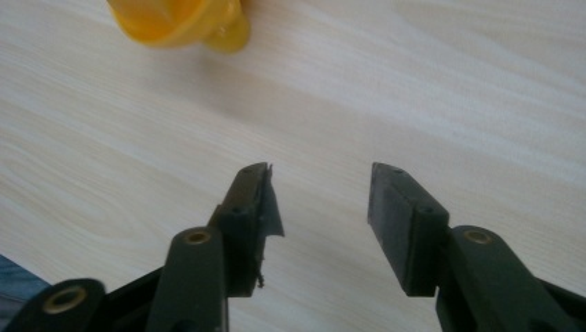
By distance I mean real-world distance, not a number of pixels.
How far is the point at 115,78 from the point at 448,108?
0.716 feet

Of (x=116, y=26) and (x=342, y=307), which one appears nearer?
(x=342, y=307)

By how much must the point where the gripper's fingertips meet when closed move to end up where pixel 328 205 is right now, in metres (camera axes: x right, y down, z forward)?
(0.013, 0.017, 0.069)

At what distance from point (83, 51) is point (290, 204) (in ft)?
0.61

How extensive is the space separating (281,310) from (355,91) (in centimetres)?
14.1

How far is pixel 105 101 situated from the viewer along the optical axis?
0.690ft

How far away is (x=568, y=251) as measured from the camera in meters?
0.16

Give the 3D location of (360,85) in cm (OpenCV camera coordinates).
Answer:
(4.0, -4.8, 17.9)

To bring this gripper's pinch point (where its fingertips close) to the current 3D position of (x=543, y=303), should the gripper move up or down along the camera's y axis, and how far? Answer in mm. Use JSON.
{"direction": "down", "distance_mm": 16}

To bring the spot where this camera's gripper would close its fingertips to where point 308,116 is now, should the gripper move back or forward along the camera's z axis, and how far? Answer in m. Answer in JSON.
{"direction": "forward", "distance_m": 0.072}

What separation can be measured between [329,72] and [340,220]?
0.09m

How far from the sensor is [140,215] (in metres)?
0.20

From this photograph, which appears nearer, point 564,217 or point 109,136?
point 564,217

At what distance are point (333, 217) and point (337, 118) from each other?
60 millimetres

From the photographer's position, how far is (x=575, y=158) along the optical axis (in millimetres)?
158

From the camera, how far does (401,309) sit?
0.17 m

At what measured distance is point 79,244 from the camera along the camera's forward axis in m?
0.21

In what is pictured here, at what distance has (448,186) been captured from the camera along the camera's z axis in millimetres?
169

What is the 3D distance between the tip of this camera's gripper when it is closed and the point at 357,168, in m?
0.07

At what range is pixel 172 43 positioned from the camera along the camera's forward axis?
0.14 meters

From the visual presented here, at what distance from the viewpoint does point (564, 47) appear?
0.16m

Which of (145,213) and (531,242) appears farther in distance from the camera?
(145,213)

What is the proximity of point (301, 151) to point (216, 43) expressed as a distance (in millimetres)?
82

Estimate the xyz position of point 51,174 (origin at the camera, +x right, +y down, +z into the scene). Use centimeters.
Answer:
(-17.5, 0.7, 21.7)

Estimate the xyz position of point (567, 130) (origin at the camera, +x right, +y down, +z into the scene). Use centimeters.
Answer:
(14.6, -1.9, 15.8)
